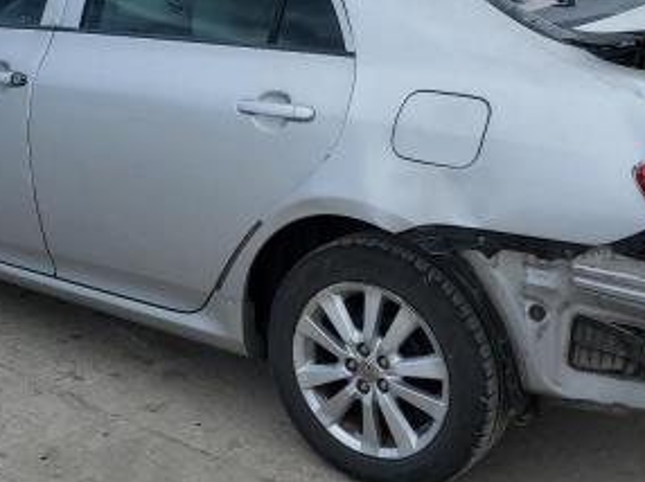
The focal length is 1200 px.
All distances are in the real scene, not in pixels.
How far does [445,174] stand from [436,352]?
1.55ft

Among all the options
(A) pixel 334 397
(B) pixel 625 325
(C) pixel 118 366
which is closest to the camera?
(B) pixel 625 325

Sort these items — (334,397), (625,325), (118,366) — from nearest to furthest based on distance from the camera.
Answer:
1. (625,325)
2. (334,397)
3. (118,366)

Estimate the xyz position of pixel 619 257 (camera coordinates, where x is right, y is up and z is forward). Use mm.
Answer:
(698, -39, 2844)

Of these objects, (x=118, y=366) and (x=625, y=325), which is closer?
(x=625, y=325)

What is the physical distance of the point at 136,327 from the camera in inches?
173

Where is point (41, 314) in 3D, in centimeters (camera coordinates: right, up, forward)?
(-105, -27, 452)

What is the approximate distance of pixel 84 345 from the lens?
14.0ft

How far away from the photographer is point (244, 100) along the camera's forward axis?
10.9 ft

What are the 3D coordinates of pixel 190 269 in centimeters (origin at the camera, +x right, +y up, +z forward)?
(-39, -8, 357)

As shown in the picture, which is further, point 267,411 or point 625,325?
point 267,411

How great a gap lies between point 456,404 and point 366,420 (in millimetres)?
322

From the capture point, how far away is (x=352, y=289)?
3227 mm

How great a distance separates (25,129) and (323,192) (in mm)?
1157

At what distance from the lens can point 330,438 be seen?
135 inches

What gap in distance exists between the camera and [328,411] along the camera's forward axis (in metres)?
3.41

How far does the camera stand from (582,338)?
9.70 feet

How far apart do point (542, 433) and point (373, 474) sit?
69 cm

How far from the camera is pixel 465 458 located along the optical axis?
3.18 metres

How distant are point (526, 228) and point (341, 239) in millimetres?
545

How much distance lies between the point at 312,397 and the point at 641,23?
1355mm

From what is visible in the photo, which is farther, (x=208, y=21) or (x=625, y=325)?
(x=208, y=21)

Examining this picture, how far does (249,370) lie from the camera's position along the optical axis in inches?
162
